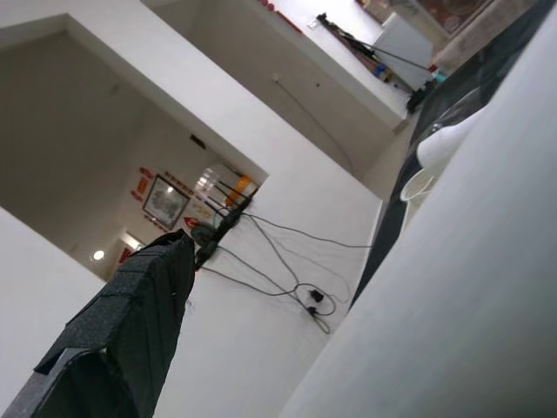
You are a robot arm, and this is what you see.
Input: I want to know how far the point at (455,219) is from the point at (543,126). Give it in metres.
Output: 0.035 m
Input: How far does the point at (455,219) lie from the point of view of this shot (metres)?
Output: 0.110 m
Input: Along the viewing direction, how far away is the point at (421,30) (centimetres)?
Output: 99.8 cm
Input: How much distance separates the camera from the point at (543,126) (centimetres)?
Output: 9.9 cm
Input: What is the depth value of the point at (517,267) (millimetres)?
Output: 98 mm
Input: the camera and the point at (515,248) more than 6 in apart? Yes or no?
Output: No
